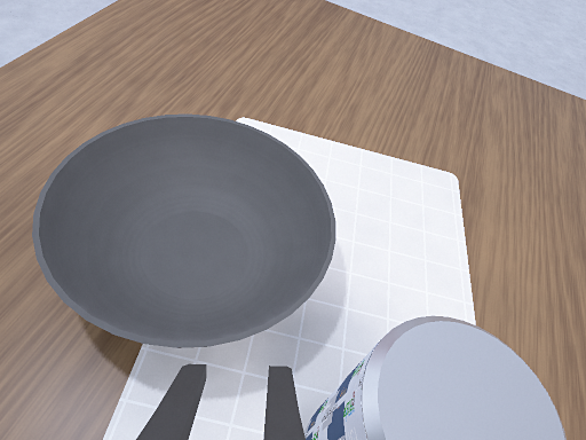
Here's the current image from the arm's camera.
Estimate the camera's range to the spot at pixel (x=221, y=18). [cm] 48.4 cm
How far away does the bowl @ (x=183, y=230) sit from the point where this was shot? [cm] 29.0 cm
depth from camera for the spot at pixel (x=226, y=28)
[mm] 473 mm
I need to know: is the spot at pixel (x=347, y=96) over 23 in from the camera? no
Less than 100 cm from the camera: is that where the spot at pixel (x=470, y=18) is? no
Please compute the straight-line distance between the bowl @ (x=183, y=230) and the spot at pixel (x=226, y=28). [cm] 28.9 cm
